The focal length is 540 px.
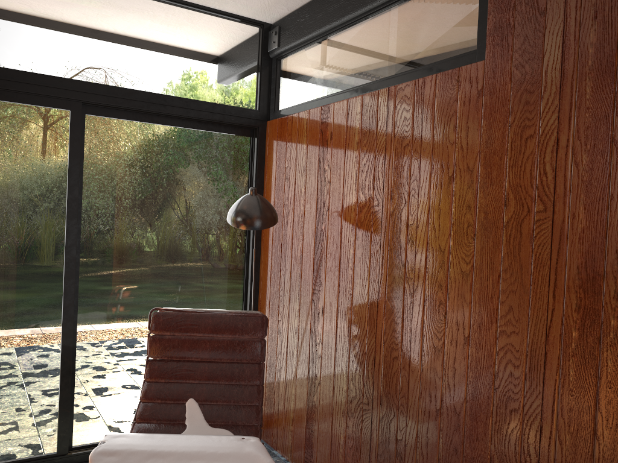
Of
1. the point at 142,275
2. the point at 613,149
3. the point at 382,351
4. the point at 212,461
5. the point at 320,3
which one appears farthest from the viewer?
the point at 142,275

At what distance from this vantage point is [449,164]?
206 cm

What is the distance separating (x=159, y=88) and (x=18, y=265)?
120 centimetres

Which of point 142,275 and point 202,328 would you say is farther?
point 142,275

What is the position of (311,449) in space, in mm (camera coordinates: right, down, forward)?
(11, 1149, 2818)

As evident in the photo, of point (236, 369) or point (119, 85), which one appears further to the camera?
point (119, 85)

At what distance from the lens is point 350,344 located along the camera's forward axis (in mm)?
2559

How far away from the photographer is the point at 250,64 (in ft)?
10.8

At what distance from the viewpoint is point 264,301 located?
10.9ft

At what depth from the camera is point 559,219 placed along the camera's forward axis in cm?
166

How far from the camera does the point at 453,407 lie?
2002 millimetres

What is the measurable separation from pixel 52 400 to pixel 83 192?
43.2 inches

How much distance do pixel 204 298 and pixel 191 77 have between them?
1.31 m

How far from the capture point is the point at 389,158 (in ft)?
7.72

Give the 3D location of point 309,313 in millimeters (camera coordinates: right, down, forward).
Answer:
(5, 438, 2869)

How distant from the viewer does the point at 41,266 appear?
2.74 m

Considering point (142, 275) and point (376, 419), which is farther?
point (142, 275)

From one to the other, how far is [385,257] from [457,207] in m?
0.45

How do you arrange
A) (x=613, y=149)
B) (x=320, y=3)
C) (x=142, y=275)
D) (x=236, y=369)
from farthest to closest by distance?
(x=142, y=275) → (x=320, y=3) → (x=236, y=369) → (x=613, y=149)

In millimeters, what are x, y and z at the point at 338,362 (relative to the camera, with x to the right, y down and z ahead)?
(144, 643, 2636)

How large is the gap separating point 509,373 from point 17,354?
2.33 meters

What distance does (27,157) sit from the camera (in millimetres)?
2682

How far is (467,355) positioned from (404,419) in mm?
466
